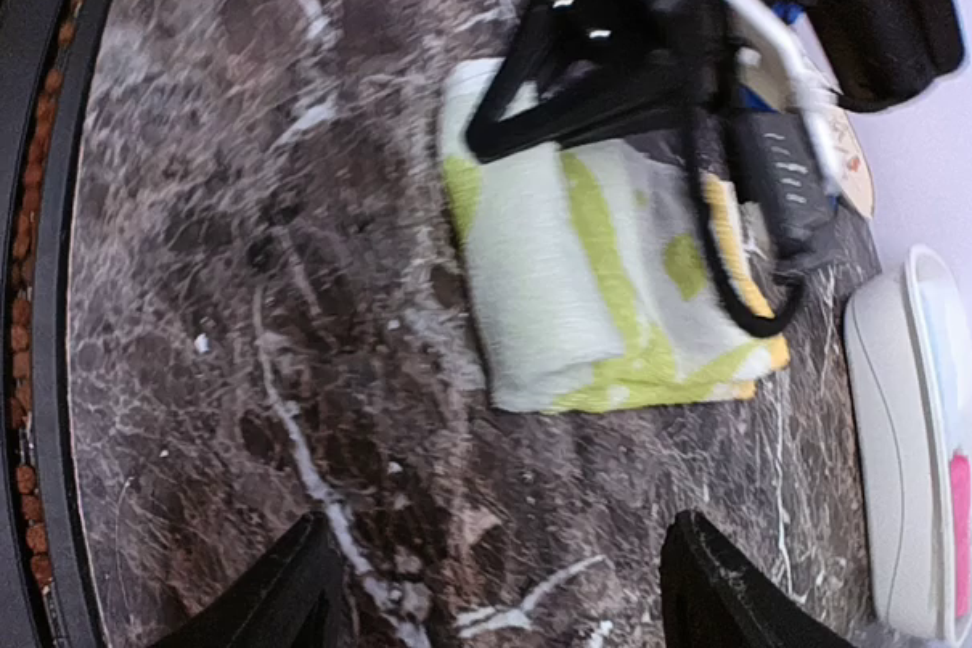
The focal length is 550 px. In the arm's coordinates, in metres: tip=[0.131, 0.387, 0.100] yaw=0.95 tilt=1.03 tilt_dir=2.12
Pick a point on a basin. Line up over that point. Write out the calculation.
Basin: pixel (900, 439)
Going straight down, the gripper lands at: (363, 528)
Gap right in the picture ≈ 0.387 m
Gap up in the picture ≈ 0.030 m
Picture right, in the arm's axes = (cos(yaw), sin(yaw)) = (cos(0.95), sin(0.95)) = (0.582, 0.813)
Picture up, in the arm's axes = (-sin(yaw), cos(yaw)) = (-0.813, 0.582)
Move = gap right × picture right + gap up × picture up = 0.387 × (0.582, 0.813) + 0.030 × (-0.813, 0.582) = (0.201, 0.332) m
Target = tip + move = (0.131, 0.387) + (0.201, 0.332) = (0.332, 0.719) m
Distance to move = √(0.201² + 0.332²) = 0.388 m
Lined up to begin with (within 0.02 m)? 0.388 ≥ 0.02, so no
